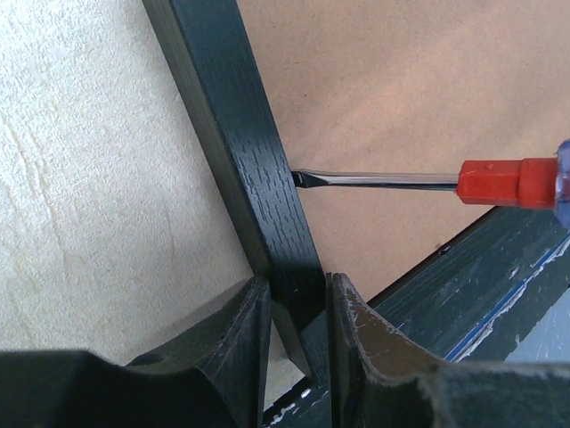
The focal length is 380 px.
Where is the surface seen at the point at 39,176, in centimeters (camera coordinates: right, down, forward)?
(-7.0, -1.1, 11.6)

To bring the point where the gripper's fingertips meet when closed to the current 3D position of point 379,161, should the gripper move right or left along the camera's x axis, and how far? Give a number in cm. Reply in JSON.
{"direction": "right", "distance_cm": 3.4}

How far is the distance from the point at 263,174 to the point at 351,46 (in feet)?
0.209

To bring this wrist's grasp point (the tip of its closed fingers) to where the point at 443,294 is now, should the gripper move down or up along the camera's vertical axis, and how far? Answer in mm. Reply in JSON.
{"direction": "down", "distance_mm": 21}

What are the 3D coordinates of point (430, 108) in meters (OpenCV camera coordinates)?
(0.067, -0.048, 0.169)

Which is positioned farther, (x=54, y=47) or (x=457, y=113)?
(x=457, y=113)

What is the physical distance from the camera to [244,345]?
89mm

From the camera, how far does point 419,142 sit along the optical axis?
170 mm

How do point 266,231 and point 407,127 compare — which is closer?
point 266,231

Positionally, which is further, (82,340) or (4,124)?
(82,340)

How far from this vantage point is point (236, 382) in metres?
0.081

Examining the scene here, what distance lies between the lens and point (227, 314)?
101 millimetres

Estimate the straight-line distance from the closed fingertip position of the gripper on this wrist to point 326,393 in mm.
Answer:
77

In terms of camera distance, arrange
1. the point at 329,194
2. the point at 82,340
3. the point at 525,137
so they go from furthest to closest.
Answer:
1. the point at 525,137
2. the point at 329,194
3. the point at 82,340

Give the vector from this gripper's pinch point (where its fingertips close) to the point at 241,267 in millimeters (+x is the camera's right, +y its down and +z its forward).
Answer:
(-23, -5, 7)

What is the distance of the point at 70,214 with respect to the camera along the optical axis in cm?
12.2

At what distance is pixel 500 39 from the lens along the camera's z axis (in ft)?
0.608

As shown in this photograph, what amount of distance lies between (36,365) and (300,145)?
0.398 feet

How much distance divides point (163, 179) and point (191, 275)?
0.037 m

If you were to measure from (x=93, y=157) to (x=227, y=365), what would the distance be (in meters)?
0.082

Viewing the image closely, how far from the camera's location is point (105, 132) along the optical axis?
122mm

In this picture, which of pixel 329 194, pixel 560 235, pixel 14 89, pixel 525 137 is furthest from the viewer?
pixel 560 235

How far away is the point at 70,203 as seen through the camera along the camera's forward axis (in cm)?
12.2

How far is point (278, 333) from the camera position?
0.539 feet

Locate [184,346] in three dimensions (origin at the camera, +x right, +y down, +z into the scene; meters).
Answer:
(-0.020, 0.027, 0.081)
